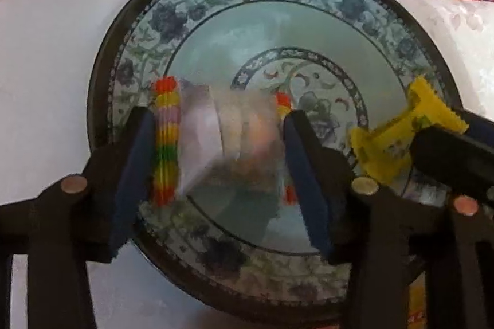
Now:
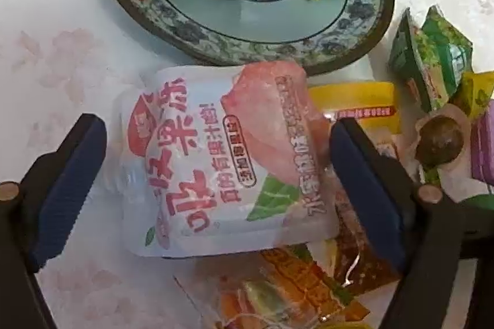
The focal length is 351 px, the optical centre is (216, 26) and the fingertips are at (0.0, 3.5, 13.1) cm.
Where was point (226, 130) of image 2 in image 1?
out of view
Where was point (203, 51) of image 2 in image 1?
[246, 294]
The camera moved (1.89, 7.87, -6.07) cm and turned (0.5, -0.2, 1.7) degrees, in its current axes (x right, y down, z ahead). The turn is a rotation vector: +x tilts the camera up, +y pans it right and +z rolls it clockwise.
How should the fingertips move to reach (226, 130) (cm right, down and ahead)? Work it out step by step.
Match in image 1: out of view, so can't triangulate
Estimated depth ≈ 11.2 cm
Right of the camera = (x − centre x) × depth ÷ focal length = (226 − 216) × 11.2 ÷ 351 = 0.3 cm
Down from the camera = (y − centre y) × depth ÷ focal length = (130 − 26) × 11.2 ÷ 351 = 3.3 cm
Offset = (right, down, depth) − fingertips = (0.3, 3.3, 11.2) − (0.0, 3.5, 13.1) = (0.3, -0.2, -1.9) cm
Would the fingertips close on that exact spot? yes
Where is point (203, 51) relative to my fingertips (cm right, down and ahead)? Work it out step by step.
Match in image 1: (246, 294)
Lens distortion: too large to triangulate
Estimated depth ≈ 15.2 cm
Right of the camera = (x − centre x) × depth ÷ focal length = (203 − 216) × 15.2 ÷ 351 = -0.6 cm
Down from the camera = (y − centre y) × depth ÷ focal length = (51 − 26) × 15.2 ÷ 351 = 1.1 cm
Offset = (right, down, depth) − fingertips = (-0.6, 1.1, 15.2) − (0.0, 3.5, 13.1) = (-0.6, -2.4, 2.1) cm
Would the fingertips close on that exact spot? no
